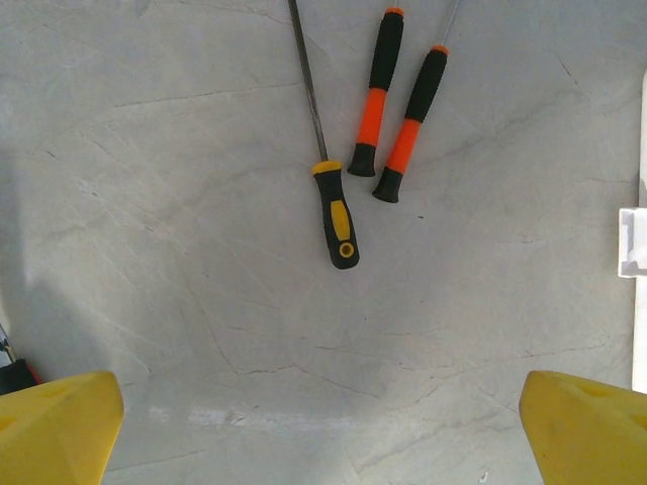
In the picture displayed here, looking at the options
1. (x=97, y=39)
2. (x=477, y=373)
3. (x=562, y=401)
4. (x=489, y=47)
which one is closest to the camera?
(x=562, y=401)

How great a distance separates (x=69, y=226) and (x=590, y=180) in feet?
1.067

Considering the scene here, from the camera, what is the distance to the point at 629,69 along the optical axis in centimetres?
26.6

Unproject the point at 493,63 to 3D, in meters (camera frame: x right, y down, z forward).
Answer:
(0.110, -0.113, 0.246)

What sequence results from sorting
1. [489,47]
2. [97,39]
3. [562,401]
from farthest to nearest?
1. [489,47]
2. [97,39]
3. [562,401]

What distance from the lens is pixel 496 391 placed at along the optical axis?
271 mm

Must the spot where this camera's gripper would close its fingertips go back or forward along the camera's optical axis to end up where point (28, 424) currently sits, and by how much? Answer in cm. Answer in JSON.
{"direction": "back", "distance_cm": 2.7}

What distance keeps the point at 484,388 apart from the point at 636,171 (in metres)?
0.186

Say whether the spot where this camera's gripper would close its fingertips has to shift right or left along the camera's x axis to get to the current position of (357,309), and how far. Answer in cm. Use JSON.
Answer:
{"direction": "right", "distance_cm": 2.3}

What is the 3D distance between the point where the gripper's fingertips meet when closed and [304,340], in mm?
148

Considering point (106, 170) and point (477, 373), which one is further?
point (477, 373)

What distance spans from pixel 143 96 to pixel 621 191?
0.315 meters

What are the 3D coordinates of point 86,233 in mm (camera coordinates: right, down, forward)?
(-122, -5, 208)

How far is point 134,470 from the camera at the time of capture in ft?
0.740

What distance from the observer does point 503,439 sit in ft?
0.906

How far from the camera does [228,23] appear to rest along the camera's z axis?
21.2 centimetres

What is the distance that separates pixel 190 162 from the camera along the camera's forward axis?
215 mm

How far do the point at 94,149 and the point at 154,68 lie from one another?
0.053 metres

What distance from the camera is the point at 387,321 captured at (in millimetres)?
248

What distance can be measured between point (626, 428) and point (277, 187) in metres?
0.188

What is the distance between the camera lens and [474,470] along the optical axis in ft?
0.898

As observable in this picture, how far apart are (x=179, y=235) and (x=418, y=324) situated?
0.508 feet

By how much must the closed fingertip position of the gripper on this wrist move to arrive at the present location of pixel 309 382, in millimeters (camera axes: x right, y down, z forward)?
(-6, 49, 149)

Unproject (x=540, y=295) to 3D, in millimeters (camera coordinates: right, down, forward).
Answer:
(152, 35, 270)

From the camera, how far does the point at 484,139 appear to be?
0.250 m

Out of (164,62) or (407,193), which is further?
(407,193)

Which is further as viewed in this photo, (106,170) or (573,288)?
(573,288)
